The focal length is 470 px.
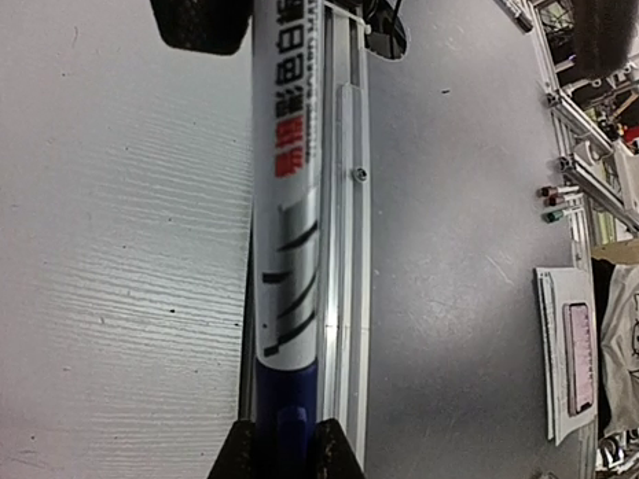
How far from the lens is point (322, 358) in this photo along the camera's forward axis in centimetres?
32.0

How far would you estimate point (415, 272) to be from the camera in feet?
1.314

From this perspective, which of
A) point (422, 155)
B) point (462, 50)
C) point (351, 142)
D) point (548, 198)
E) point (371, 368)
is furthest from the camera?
point (548, 198)

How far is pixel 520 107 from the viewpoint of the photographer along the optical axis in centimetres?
61.4

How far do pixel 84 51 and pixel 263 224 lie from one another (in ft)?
0.897

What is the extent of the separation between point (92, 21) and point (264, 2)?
0.284 meters

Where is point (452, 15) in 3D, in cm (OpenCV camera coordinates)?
(18.1, -29.2, 55.5)

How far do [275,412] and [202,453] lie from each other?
0.225 meters

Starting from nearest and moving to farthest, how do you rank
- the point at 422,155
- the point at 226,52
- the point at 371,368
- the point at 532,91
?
the point at 226,52 < the point at 371,368 < the point at 422,155 < the point at 532,91

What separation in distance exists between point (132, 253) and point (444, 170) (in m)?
0.316

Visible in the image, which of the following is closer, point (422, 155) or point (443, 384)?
point (443, 384)

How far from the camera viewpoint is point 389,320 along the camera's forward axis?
37.0 cm

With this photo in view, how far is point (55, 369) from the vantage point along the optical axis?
22.4 centimetres

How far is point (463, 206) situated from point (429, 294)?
0.114 meters

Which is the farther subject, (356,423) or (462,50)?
(462,50)

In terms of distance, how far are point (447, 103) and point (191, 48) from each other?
47.5cm

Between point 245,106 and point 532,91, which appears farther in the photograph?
point 532,91

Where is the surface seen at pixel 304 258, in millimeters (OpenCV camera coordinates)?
(-2, 3, 69)

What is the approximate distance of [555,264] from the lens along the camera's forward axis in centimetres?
58.1

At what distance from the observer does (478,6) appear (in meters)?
0.620

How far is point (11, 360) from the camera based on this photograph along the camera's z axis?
20.9 centimetres

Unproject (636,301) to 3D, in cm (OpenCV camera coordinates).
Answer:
(65.3, 14.0, 81.2)

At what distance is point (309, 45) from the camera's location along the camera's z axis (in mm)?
60
